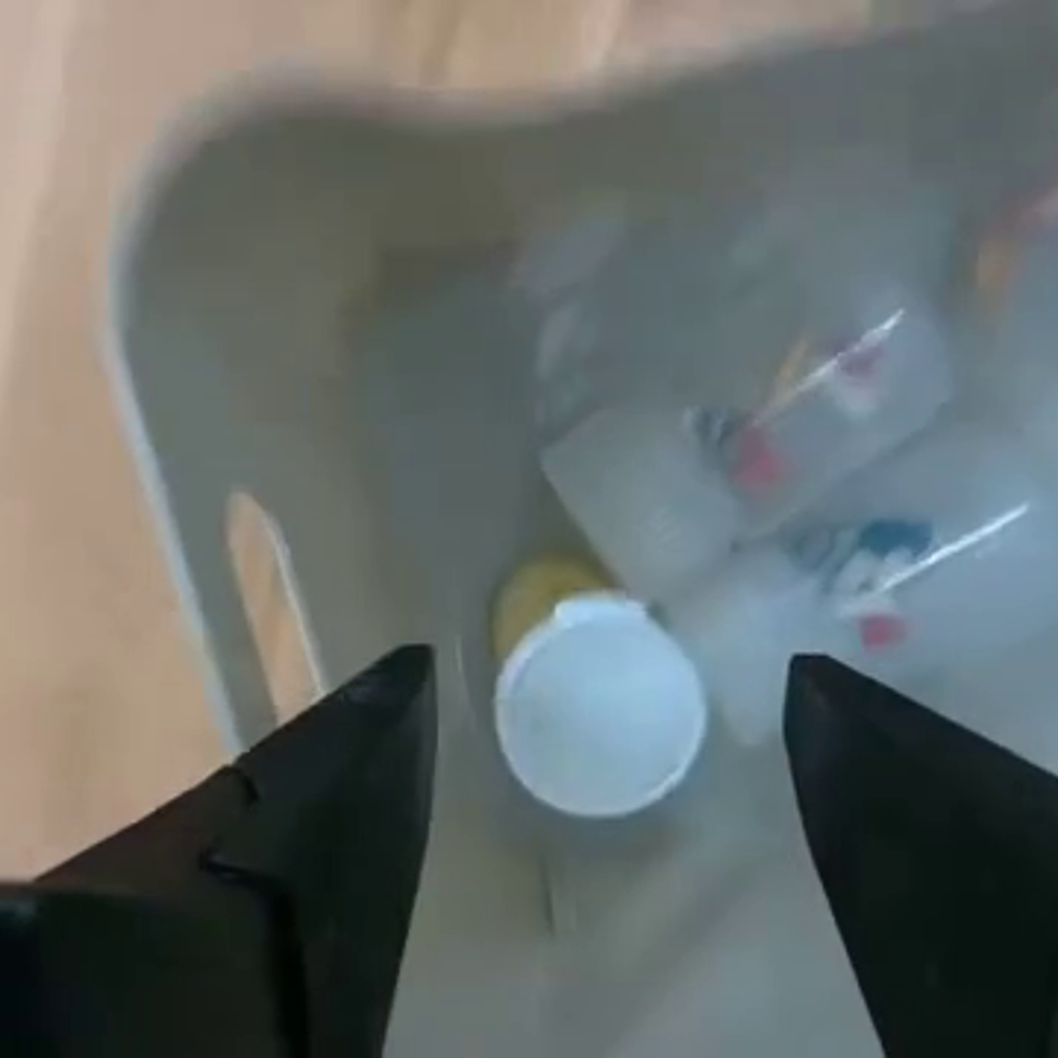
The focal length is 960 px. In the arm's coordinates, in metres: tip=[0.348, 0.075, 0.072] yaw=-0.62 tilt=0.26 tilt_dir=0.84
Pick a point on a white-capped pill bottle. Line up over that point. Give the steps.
White-capped pill bottle: pixel (601, 706)
Where the gripper would land: (620, 688)
Gap right in the picture ≈ -0.002 m
Gap up in the picture ≈ -0.002 m
Picture right, in the arm's axes = (cos(yaw), sin(yaw)) = (cos(-0.62), sin(-0.62)) = (0.814, -0.581)
Picture up, in the arm's axes = (-sin(yaw), cos(yaw)) = (0.581, 0.814)
Move = gap right × picture right + gap up × picture up = -0.002 × (0.814, -0.581) + (-0.002) × (0.581, 0.814) = (-0.003, 0.000) m
New position = tip + move = (0.348, 0.075) + (-0.003, 0.000) = (0.345, 0.075) m
Distance to move = √((-0.003)² + 0.000²) = 0.003 m
Lined up before moving (within 0.02 m)? 0.003 < 0.02, so yes
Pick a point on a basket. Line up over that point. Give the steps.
Basket: pixel (180, 442)
Where the gripper would land: (620, 688)
Gap right in the picture ≈ -0.049 m
Gap up in the picture ≈ 0.030 m
Picture right, in the arm's axes = (cos(yaw), sin(yaw)) = (cos(-0.62), sin(-0.62)) = (0.814, -0.581)
Picture up, in the arm's axes = (-sin(yaw), cos(yaw)) = (0.581, 0.814)
Move = gap right × picture right + gap up × picture up = -0.049 × (0.814, -0.581) + 0.030 × (0.581, 0.814) = (-0.022, 0.053) m
New position = tip + move = (0.348, 0.075) + (-0.022, 0.053) = (0.326, 0.128) m
Distance to move = √((-0.022)² + 0.053²) = 0.057 m
Lined up before moving (within 0.02 m)? 0.057 ≥ 0.02, so no
